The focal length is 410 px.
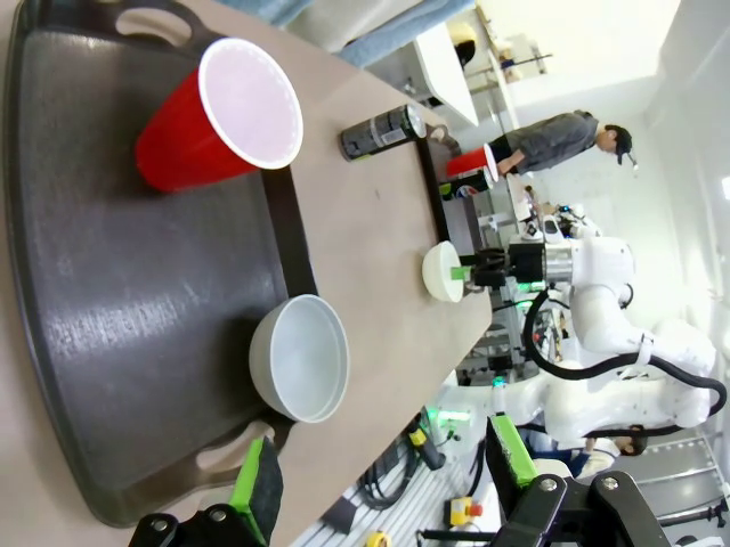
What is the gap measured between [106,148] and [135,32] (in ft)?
0.406

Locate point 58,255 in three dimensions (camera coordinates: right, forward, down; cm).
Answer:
(-19.6, 22.4, -1.8)

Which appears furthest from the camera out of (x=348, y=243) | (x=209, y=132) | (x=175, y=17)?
(x=348, y=243)

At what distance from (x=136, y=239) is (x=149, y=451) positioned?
161 mm

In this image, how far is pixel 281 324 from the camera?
384 millimetres

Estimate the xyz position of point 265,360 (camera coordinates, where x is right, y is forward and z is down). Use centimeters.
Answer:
(-7.5, 33.1, 6.4)

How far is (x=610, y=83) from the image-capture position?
3070 millimetres

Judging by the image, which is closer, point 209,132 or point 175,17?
point 209,132

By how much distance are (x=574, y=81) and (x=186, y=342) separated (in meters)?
4.170

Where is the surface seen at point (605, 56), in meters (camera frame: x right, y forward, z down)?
(2.377, 3.020, -2.158)

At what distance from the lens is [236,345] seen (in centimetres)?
36.2

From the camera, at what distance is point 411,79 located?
1203 millimetres

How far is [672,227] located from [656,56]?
1.697m

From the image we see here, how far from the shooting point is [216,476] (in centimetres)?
31.4

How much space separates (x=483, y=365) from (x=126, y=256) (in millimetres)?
3474

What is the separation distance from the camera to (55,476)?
7.63 inches

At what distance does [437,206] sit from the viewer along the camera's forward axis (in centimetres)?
88.0

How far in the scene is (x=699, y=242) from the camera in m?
2.931

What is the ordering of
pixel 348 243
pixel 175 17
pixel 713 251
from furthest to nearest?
pixel 713 251 → pixel 348 243 → pixel 175 17

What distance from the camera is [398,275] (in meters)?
0.688

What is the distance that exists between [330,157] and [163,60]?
0.280 meters

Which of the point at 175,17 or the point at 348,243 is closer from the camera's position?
the point at 175,17

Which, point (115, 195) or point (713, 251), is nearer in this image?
point (115, 195)
